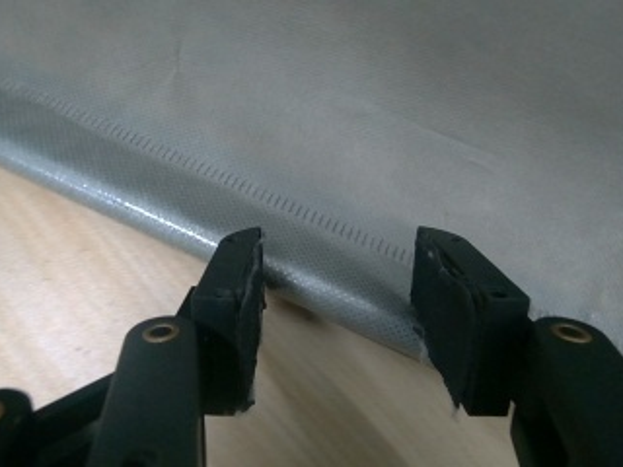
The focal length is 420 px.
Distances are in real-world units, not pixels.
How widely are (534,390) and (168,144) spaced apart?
0.110 meters

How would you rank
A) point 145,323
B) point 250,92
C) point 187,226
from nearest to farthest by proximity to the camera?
point 145,323 < point 187,226 < point 250,92

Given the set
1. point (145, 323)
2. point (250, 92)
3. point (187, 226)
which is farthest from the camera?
point (250, 92)

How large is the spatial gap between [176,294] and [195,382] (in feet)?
0.220

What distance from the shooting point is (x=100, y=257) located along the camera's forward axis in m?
0.121

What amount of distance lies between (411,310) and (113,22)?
0.135m

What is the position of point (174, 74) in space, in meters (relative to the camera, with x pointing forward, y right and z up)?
(0.138, -0.045, 0.052)

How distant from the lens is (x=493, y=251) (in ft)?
0.409

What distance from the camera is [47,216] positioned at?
12.3cm

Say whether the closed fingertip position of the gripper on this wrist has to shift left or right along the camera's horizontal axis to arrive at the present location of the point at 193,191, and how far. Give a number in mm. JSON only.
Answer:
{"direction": "left", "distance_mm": 38}

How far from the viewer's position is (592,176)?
14.1 cm

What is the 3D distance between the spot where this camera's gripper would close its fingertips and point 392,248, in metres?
0.017

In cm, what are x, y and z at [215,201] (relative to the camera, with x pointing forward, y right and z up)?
(11.4, -2.6, 0.9)

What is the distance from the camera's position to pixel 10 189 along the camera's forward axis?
120 millimetres

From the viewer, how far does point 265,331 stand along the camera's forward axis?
0.113 m

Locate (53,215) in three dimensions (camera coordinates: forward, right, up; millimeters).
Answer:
(120, -75, 5)

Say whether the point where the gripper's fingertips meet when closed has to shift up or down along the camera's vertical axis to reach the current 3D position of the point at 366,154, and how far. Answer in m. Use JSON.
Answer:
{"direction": "up", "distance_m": 0.031}

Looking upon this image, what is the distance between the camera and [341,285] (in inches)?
3.94

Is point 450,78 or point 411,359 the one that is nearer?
point 411,359

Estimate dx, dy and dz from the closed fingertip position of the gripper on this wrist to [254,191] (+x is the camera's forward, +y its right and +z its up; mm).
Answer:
(8, -22, 18)

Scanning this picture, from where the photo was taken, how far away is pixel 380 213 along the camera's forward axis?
0.405 ft

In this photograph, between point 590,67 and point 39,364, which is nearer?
point 39,364

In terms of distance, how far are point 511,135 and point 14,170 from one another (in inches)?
6.05

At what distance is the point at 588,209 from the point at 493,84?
56 mm

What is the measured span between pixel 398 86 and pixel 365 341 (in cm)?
9.1

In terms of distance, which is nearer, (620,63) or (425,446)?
(425,446)

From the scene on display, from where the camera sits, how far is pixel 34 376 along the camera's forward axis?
0.358 ft
